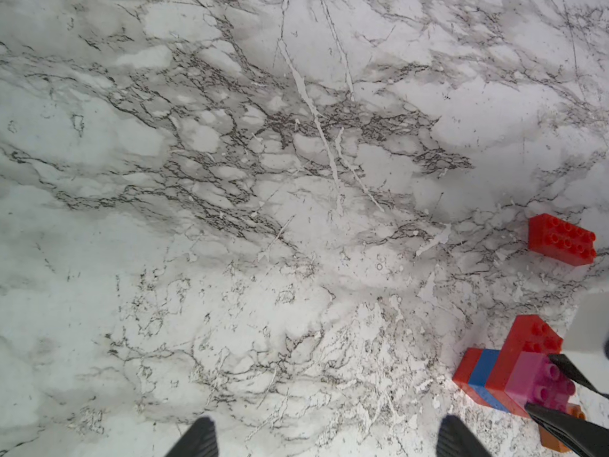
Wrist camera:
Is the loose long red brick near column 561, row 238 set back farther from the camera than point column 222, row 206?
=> yes
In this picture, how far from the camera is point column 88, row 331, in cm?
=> 23.0 cm
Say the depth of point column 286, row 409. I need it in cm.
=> 25.1 cm
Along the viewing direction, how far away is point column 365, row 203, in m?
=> 0.301 m
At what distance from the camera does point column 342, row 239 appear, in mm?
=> 288 mm
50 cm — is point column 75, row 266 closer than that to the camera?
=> yes
